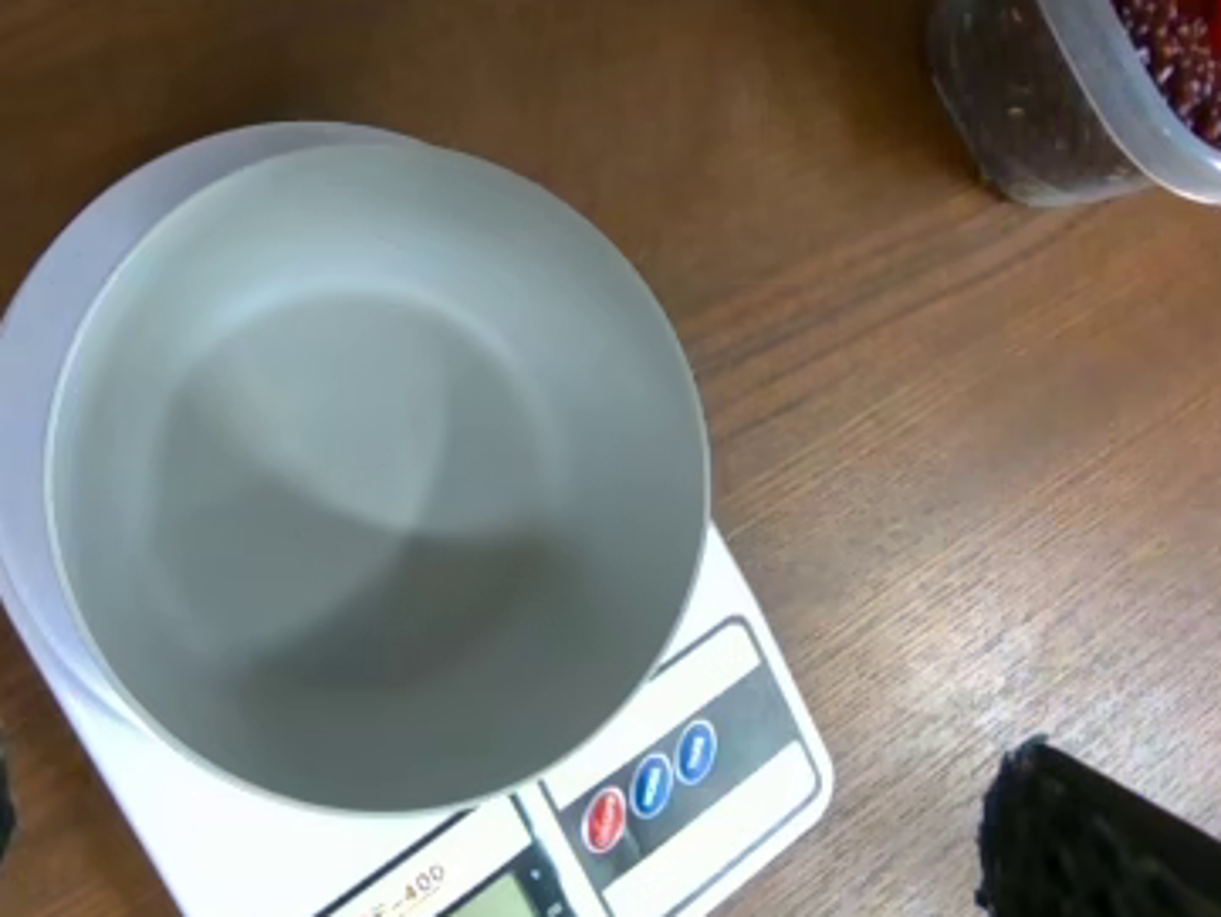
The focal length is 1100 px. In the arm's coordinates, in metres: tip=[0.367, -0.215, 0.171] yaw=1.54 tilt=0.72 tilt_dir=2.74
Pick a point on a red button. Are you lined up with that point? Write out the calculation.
Red button: at (607, 810)
Where the gripper would land, going straight down: (311, 705)
Error right in the image ~ 0.076 m
Error up in the image ~ -0.028 m
Image right, in the arm's axes = (cos(yaw), sin(yaw)) = (cos(1.54), sin(1.54)) = (0.031, 1.000)
Image up, in the arm's axes = (-sin(yaw), cos(yaw)) = (-1.000, 0.031)
Move = error right * image right + error up * image up = 0.076 * (0.031, 1.000) + (-0.028) * (-1.000, 0.031) = (0.030, 0.075) m
Target = tip + move = (0.367, -0.215) + (0.030, 0.075) = (0.397, -0.140) m
Distance to move = sqrt(0.030**2 + 0.075**2) = 0.081 m
Lined up (within 0.02 m)? 0.081 >= 0.02, so no
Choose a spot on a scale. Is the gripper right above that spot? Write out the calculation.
Scale: at (495, 908)
Where the gripper would land, going straight down: (311, 705)
Error right in the image ~ 0.049 m
Error up in the image ~ -0.049 m
Image right, in the arm's axes = (cos(yaw), sin(yaw)) = (cos(1.54), sin(1.54)) = (0.031, 1.000)
Image up, in the arm's axes = (-sin(yaw), cos(yaw)) = (-1.000, 0.031)
Move = error right * image right + error up * image up = 0.049 * (0.031, 1.000) + (-0.049) * (-1.000, 0.031) = (0.051, 0.047) m
Target = tip + move = (0.367, -0.215) + (0.051, 0.047) = (0.418, -0.168) m
Distance to move = sqrt(0.051**2 + 0.047**2) = 0.069 m
Lined up (within 0.02 m)? 0.069 >= 0.02, so no
